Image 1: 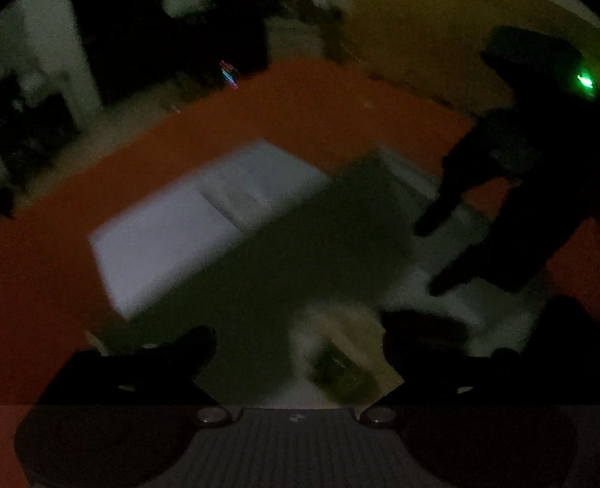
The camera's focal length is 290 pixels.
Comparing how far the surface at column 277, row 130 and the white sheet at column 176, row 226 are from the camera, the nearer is the white sheet at column 176, row 226.
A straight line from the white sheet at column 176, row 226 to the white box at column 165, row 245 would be 3 cm long.
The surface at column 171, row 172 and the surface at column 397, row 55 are 81 cm apart.
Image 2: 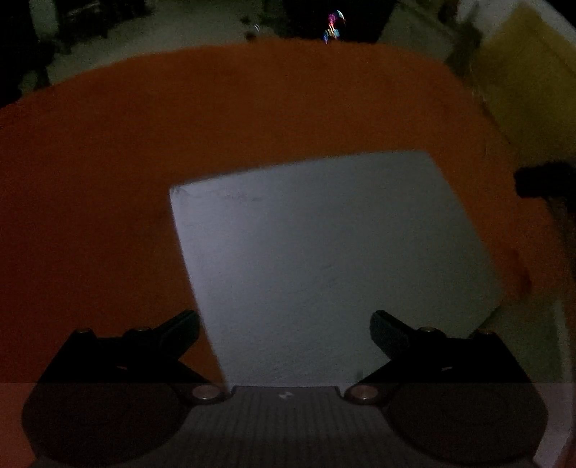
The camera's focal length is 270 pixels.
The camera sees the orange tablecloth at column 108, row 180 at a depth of 25 cm.
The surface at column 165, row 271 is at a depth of 23 cm.
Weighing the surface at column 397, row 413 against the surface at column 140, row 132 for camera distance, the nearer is the surface at column 397, row 413.
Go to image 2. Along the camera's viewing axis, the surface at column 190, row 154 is 30 cm out.
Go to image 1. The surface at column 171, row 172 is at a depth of 50 cm.
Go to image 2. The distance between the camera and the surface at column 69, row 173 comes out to 24 cm.
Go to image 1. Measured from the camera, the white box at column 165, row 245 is 36 cm away.
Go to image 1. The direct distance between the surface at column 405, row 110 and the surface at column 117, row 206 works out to 70 cm.
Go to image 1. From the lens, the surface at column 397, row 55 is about 78 cm away.
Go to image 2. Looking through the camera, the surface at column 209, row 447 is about 4 cm away.
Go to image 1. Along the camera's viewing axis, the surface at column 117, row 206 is 45 cm out.
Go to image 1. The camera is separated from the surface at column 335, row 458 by 4 cm.
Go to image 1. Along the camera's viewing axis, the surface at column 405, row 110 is 66 cm out.
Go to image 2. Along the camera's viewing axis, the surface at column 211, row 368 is 21 cm out.
